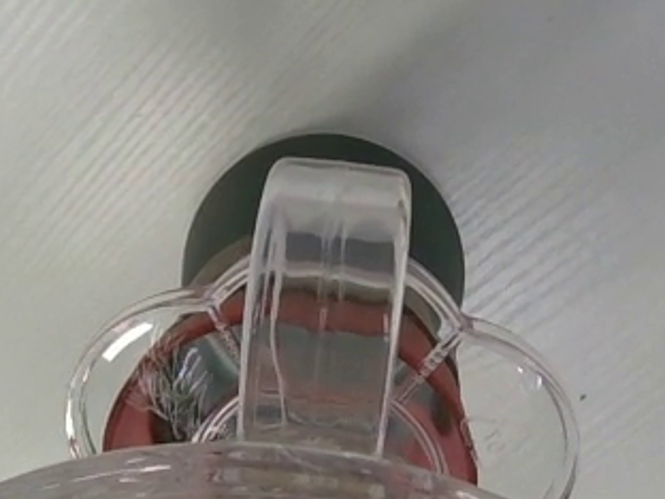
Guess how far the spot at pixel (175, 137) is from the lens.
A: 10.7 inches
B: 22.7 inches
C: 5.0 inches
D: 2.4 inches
A
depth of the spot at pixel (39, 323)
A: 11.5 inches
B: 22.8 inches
A
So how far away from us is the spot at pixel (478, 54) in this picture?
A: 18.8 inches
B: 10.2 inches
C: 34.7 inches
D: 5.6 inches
B
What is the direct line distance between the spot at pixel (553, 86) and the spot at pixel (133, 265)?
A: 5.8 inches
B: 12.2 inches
A
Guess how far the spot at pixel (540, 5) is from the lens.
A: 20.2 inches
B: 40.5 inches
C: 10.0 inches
C
